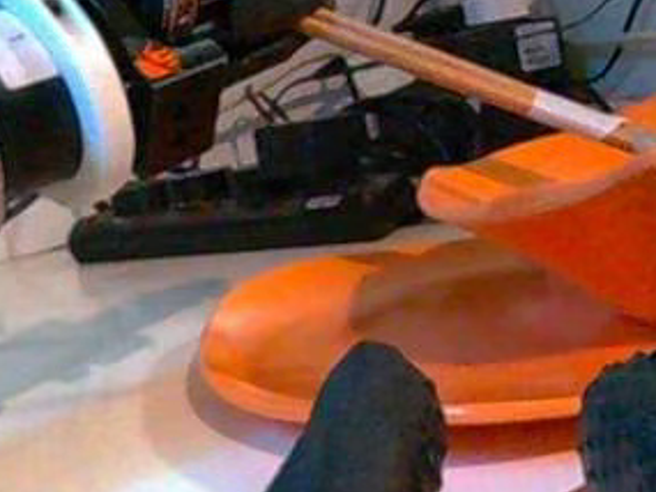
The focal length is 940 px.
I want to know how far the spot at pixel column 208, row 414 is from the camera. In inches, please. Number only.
12.3
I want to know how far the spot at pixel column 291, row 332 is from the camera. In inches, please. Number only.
13.7
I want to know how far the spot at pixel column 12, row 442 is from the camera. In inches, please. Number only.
13.1
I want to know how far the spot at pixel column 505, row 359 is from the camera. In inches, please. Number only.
11.0
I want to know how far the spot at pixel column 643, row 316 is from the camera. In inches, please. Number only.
10.1
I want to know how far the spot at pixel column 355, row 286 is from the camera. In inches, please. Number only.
15.2
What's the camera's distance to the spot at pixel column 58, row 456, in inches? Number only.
12.2
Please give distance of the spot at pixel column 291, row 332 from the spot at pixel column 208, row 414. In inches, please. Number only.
2.0
